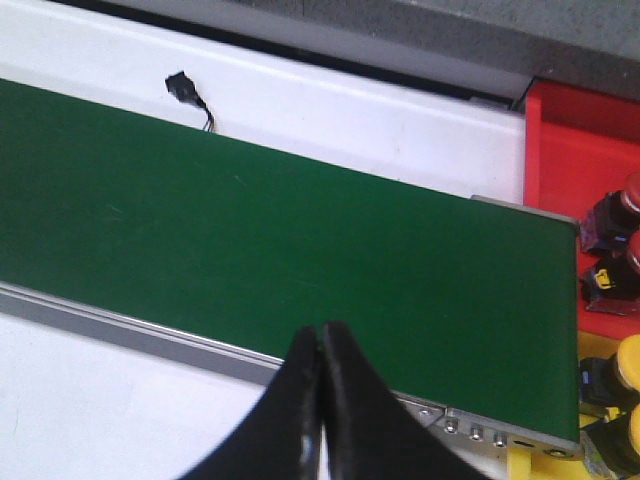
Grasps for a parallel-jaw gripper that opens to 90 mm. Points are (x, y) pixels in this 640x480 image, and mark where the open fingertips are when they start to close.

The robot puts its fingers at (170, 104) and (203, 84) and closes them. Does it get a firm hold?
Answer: Yes

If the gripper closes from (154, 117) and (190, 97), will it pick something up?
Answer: No

